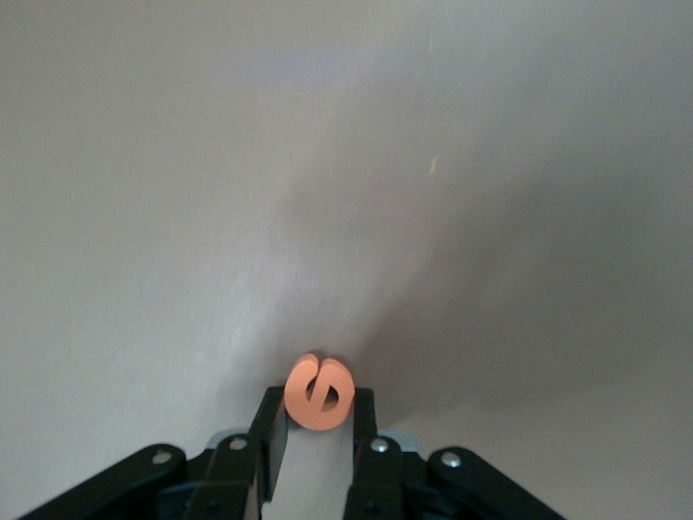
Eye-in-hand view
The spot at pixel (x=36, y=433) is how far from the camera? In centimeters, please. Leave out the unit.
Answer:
17.0
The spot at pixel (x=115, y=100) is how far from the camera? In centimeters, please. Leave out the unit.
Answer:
16.2
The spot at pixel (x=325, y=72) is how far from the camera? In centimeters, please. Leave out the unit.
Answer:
15.7
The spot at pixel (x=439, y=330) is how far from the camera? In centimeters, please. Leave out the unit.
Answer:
15.9
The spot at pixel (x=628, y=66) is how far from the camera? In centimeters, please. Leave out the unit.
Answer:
15.0
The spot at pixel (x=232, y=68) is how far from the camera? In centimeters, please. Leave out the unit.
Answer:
15.9
